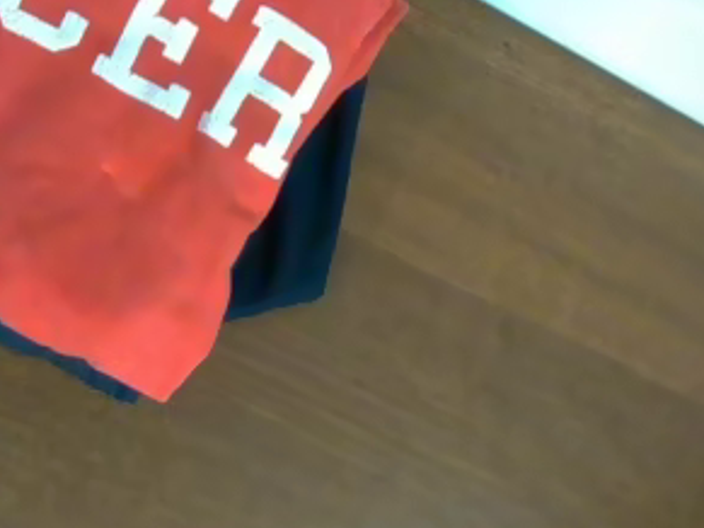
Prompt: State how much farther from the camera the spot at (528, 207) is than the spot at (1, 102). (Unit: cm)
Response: 17.2 centimetres.

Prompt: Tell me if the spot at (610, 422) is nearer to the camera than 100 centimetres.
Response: Yes.

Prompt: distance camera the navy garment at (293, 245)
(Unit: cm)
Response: 37.5 centimetres.

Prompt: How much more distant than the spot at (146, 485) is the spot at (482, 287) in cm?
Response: 5.7 centimetres.

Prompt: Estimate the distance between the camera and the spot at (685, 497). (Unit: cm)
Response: 43.0 centimetres.

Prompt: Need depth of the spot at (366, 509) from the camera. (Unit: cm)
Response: 38.5 centimetres.

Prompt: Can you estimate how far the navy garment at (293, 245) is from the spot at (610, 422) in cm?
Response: 19.9 centimetres.

